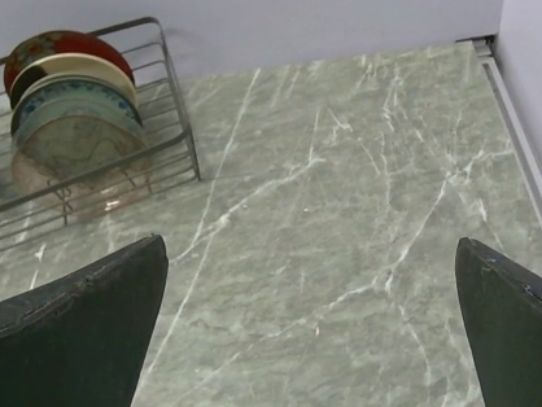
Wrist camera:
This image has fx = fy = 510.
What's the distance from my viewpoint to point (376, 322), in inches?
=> 20.6 inches
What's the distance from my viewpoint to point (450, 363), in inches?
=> 19.1 inches
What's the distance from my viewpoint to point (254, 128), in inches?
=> 28.1 inches
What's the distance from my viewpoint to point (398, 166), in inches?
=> 24.8 inches
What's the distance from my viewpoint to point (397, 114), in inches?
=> 26.6 inches
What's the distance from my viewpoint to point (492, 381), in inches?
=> 4.5 inches
